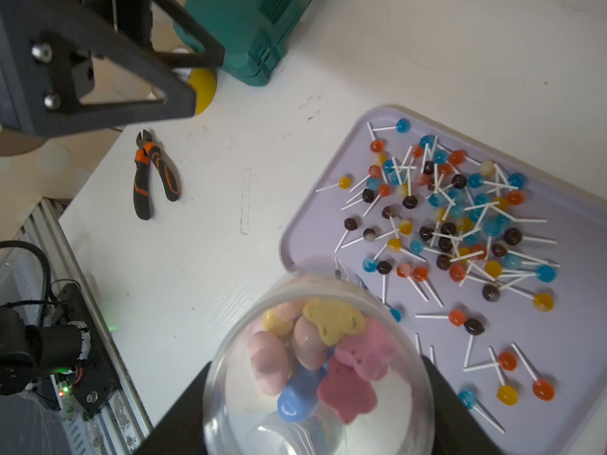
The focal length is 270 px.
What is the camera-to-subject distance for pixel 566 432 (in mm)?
220

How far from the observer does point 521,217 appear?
25.7 cm

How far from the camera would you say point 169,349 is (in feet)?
1.25

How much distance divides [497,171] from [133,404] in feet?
1.72

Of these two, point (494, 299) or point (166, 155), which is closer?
point (494, 299)

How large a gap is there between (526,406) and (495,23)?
14.44 inches

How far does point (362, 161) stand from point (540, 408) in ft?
0.88

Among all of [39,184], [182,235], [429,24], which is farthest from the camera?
[39,184]

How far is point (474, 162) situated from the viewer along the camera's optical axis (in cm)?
28.1

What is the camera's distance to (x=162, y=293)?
0.40 metres

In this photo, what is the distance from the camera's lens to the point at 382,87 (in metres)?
0.34

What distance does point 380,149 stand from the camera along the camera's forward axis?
12.52 inches

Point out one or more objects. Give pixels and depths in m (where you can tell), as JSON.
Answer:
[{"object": "clear jar", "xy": [236, 388]}, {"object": "green case", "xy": [249, 30], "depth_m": 0.369}]

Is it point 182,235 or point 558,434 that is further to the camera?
point 182,235

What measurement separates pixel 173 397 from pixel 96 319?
188mm

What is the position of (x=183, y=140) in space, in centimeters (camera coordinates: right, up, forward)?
(-19.7, 13.4, 44.8)

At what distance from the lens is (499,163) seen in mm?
270

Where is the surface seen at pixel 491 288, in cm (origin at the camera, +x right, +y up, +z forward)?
(17.6, -5.3, 25.3)
